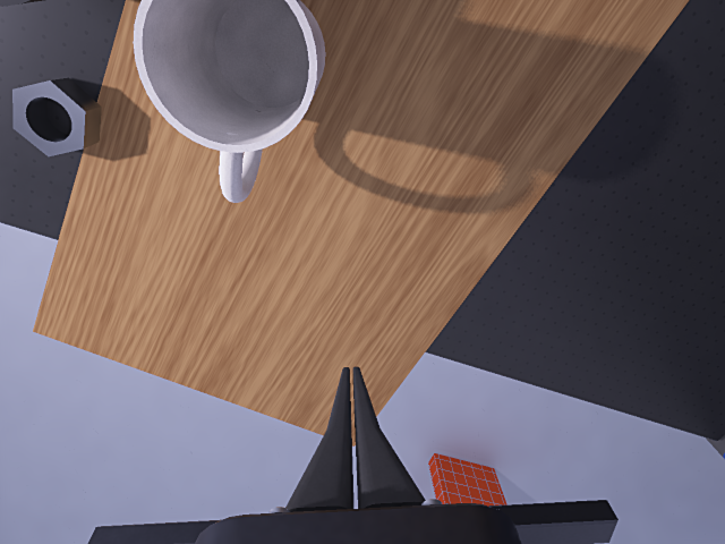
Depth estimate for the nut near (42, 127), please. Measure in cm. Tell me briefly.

Roughly 27.2 cm.

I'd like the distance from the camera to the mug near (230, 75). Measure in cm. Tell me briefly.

Roughly 27.0 cm from the viewpoint.

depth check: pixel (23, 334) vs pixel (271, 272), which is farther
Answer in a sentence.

I think pixel (23, 334).

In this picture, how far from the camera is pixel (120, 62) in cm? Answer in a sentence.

I'd estimate 26.8 cm.

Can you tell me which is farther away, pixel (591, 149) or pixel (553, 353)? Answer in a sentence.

The more distant is pixel (553, 353).

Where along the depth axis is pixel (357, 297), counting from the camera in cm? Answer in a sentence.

I'd say 34.9 cm.

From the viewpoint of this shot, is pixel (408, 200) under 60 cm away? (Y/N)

Y

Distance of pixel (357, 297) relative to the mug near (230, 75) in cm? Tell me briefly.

~17.5 cm

